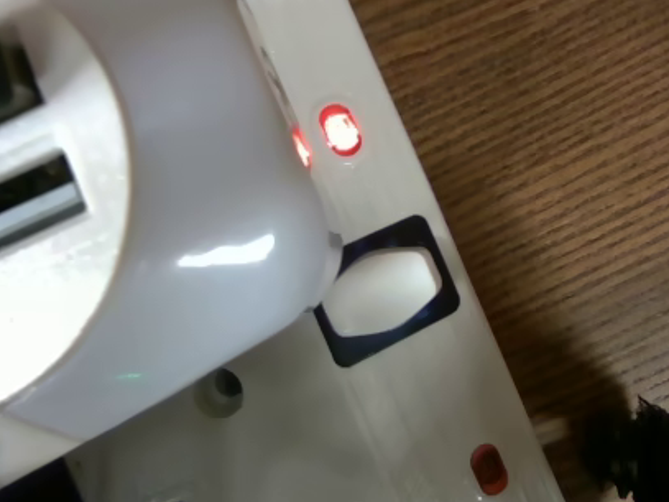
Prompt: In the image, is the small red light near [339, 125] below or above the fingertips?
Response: The small red light near [339, 125] appears above the fingertips in the image.

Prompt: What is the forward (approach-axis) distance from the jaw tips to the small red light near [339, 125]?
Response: Around 0.5 centimetres to go.

